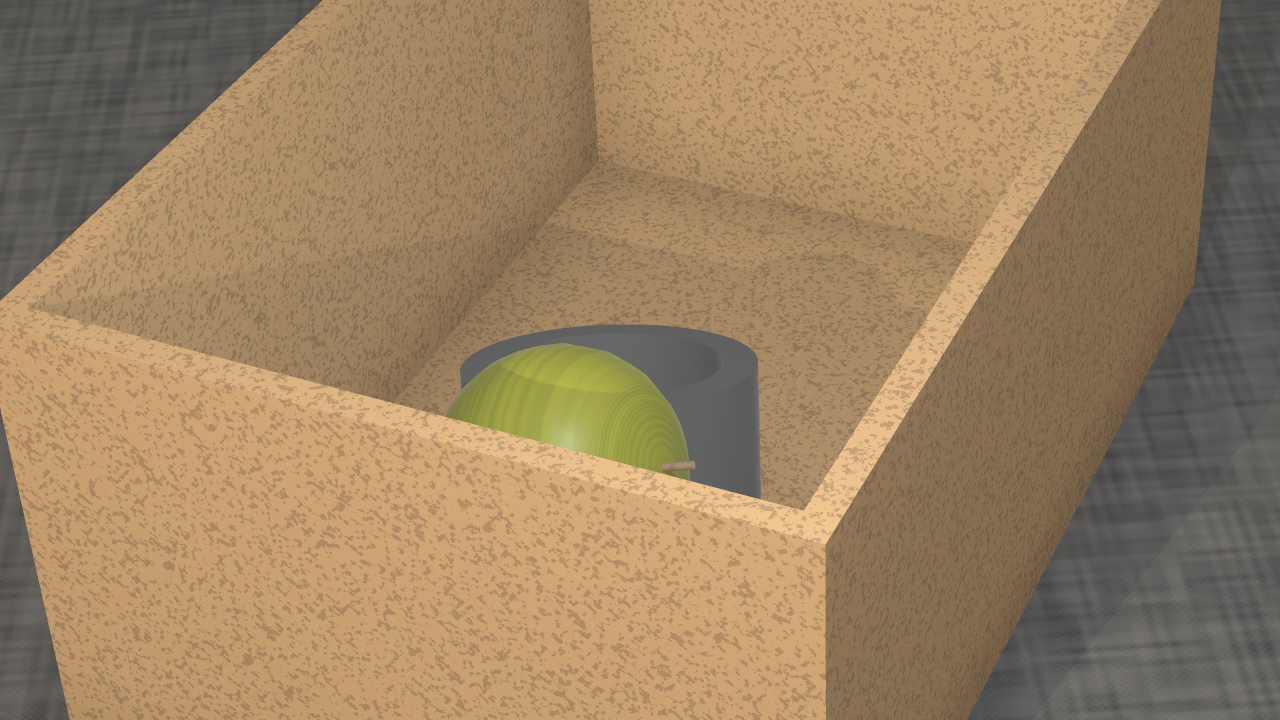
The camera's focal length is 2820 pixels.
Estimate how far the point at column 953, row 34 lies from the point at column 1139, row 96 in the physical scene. 14.4 centimeters
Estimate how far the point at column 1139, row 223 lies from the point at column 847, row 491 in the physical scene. 28.1 centimeters
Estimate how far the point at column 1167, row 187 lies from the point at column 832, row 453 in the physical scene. 15.2 centimeters
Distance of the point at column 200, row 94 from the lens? 122.9 centimeters
